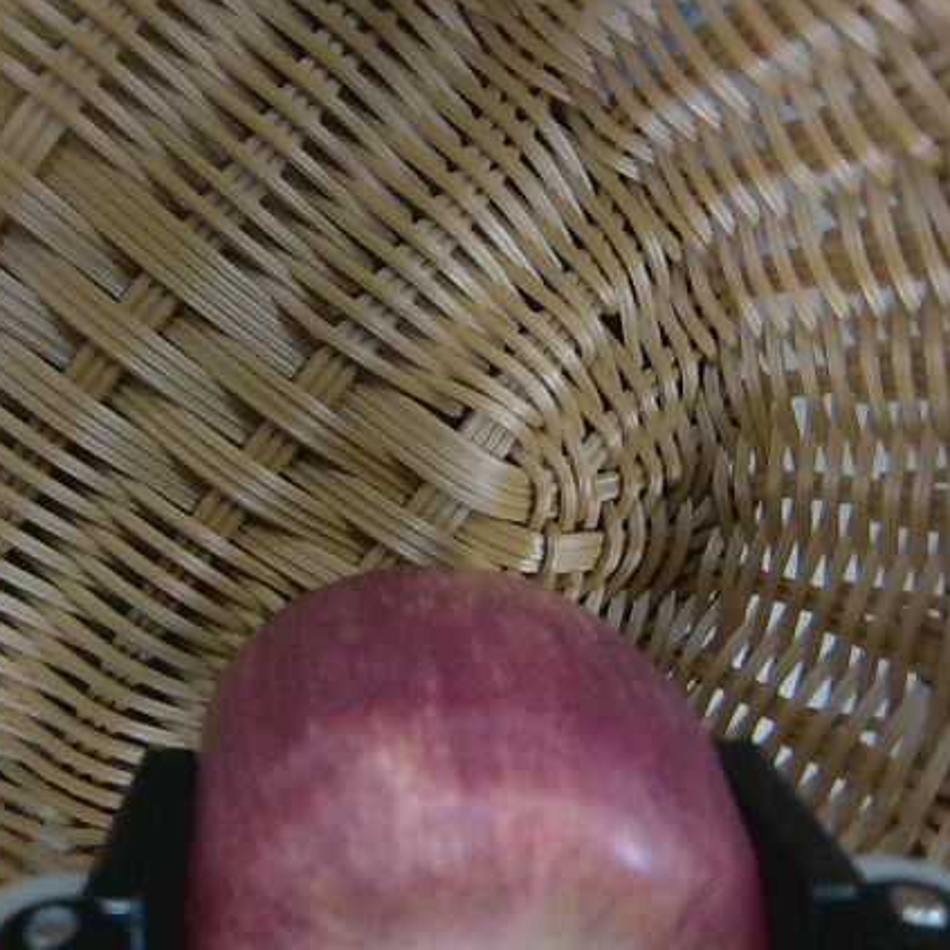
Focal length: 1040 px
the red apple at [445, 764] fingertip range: 1.7 inches
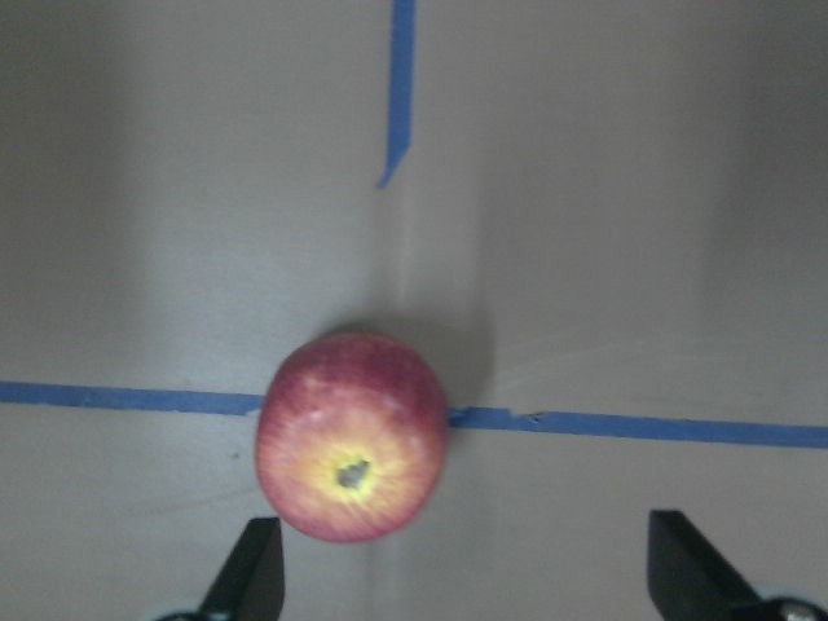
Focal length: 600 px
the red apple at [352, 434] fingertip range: 2.6 inches
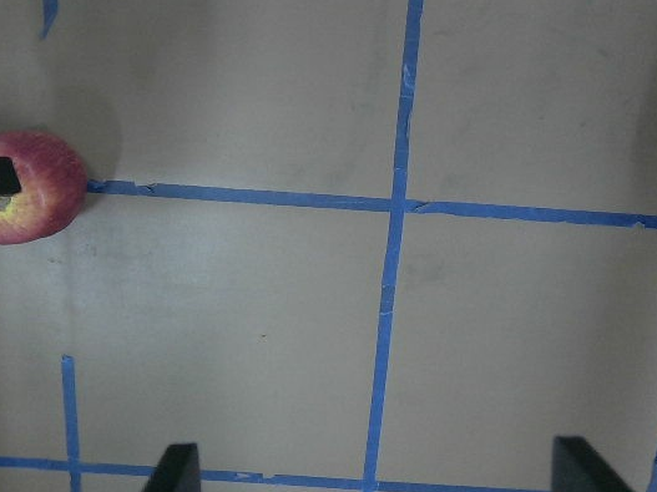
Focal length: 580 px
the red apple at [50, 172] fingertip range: 11.8 inches
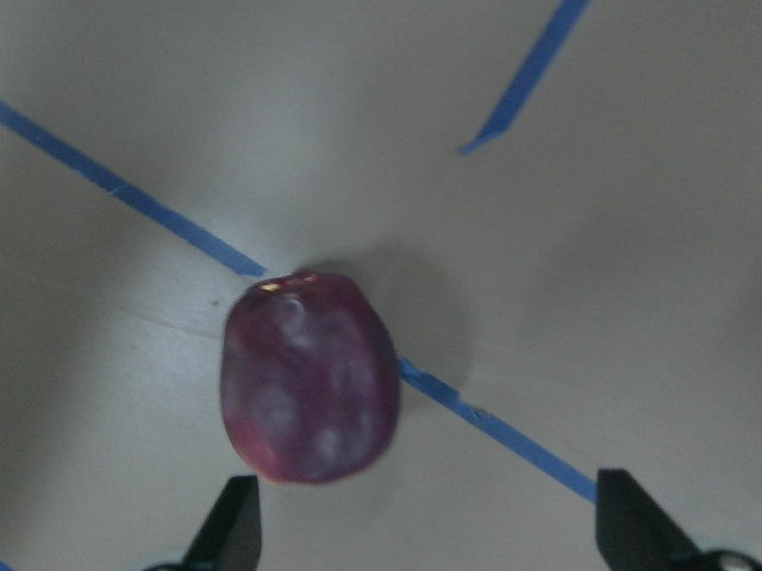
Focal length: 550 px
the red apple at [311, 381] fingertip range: 2.7 inches
